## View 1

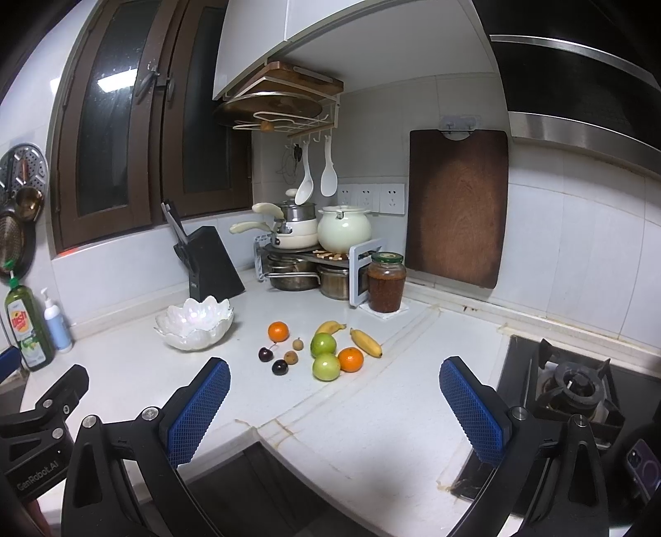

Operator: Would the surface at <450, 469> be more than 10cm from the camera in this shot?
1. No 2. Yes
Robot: 2
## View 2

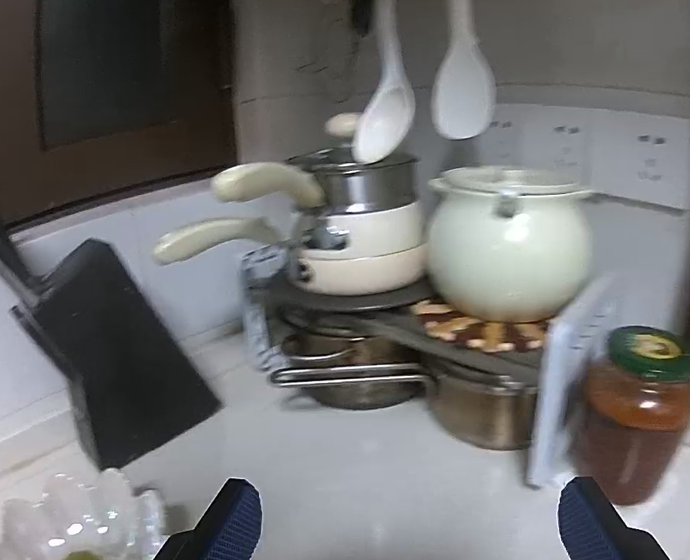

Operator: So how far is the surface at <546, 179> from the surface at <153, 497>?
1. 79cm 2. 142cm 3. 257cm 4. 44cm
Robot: 4
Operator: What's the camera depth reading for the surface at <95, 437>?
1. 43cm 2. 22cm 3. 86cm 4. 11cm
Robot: 1
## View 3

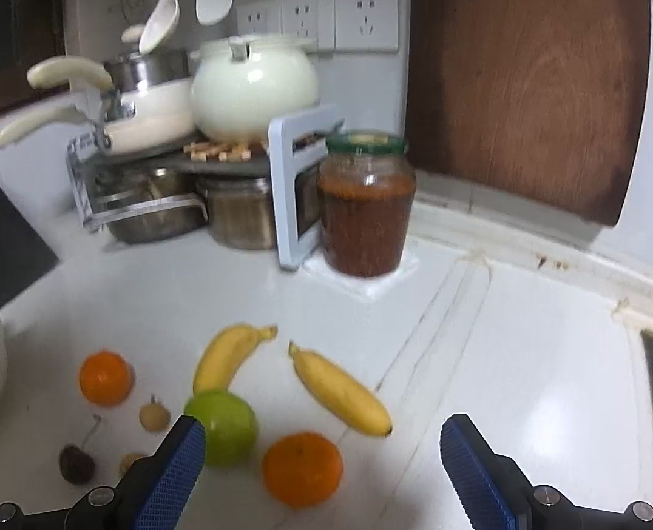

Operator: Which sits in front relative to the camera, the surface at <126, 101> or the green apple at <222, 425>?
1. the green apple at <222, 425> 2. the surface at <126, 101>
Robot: 1
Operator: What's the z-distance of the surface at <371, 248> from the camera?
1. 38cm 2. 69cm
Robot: 1
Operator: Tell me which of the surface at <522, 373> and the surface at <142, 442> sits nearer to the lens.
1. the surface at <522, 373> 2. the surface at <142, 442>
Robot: 2
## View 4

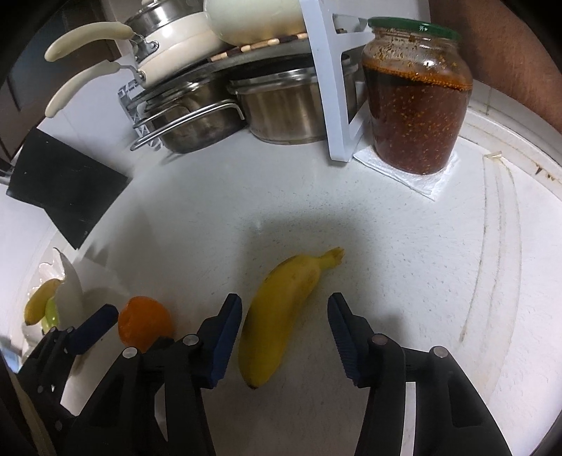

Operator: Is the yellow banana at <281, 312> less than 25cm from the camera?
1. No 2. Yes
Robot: 2
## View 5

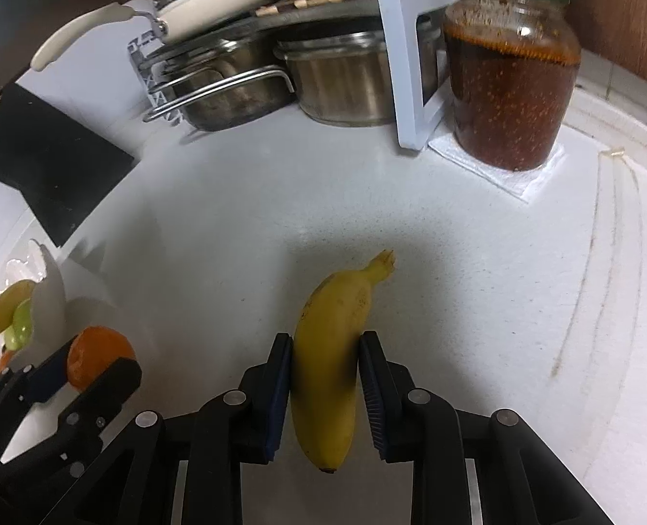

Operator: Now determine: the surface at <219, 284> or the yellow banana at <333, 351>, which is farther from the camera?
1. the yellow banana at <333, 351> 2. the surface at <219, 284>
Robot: 2
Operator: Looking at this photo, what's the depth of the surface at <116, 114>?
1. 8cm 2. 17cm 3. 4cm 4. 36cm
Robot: 4
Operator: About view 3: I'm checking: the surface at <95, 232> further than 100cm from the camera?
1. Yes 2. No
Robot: 2
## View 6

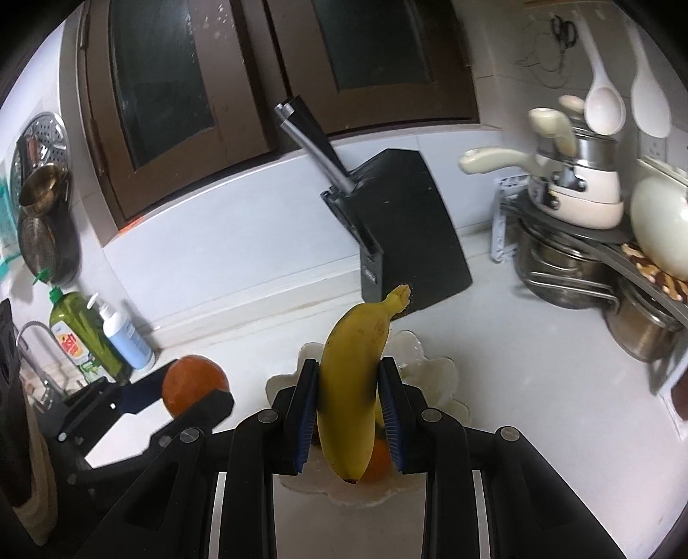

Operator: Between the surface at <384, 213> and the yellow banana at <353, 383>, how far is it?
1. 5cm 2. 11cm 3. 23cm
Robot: 3
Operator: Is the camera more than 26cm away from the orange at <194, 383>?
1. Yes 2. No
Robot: 2
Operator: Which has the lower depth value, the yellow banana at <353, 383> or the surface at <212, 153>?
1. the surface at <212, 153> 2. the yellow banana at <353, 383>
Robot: 2
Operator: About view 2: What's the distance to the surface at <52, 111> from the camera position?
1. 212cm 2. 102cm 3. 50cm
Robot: 3
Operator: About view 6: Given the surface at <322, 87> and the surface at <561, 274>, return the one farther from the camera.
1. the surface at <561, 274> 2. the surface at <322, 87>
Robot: 2
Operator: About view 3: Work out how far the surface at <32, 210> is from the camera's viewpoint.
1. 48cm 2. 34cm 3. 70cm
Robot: 1
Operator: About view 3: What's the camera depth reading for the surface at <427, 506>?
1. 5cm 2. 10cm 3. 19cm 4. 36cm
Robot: 3
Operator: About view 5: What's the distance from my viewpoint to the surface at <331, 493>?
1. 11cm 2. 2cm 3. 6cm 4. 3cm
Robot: 1
